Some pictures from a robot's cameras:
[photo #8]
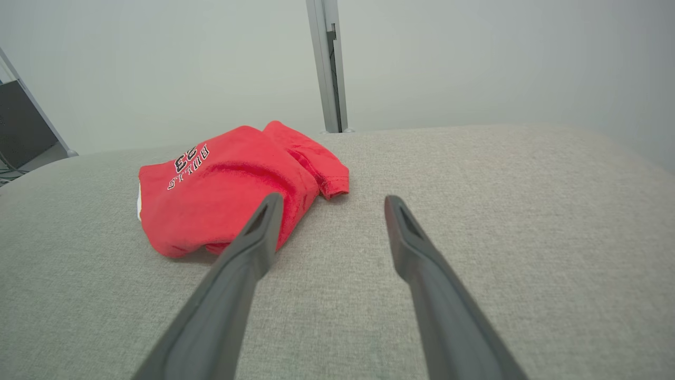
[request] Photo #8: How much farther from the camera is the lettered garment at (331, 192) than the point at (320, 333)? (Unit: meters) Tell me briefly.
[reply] The lettered garment at (331, 192) sits 0.083 m further back.
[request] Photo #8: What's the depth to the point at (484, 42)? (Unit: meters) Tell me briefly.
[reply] I'd estimate 0.560 m.
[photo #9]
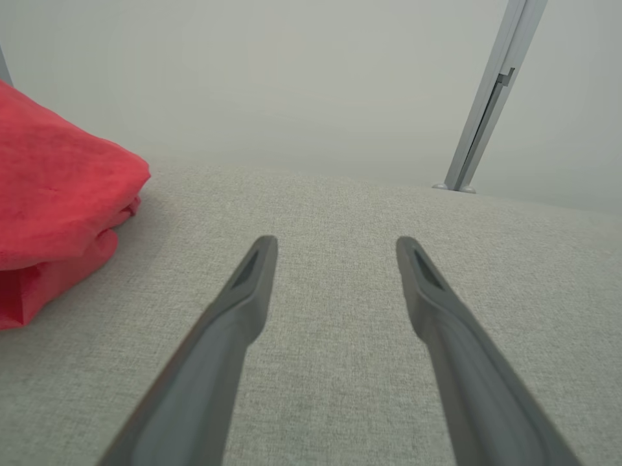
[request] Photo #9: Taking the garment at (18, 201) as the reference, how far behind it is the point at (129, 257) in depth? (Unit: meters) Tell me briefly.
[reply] Around 0.095 m deeper.
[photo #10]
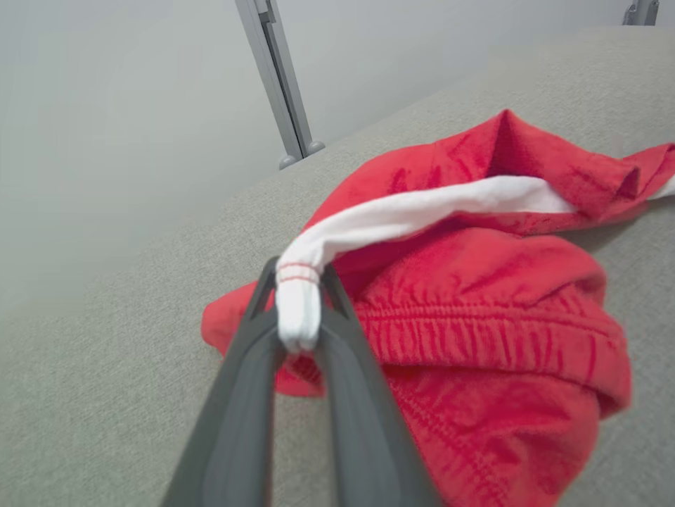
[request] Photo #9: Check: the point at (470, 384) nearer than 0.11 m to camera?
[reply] yes
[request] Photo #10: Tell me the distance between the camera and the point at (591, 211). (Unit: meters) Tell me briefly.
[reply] Maybe 0.175 m.
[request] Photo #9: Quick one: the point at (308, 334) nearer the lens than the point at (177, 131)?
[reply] yes
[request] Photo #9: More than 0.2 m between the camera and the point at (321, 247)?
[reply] yes
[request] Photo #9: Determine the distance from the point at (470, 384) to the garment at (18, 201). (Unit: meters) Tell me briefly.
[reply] About 0.211 m.
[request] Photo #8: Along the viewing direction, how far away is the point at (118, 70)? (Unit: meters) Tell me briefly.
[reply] Roughly 0.706 m.
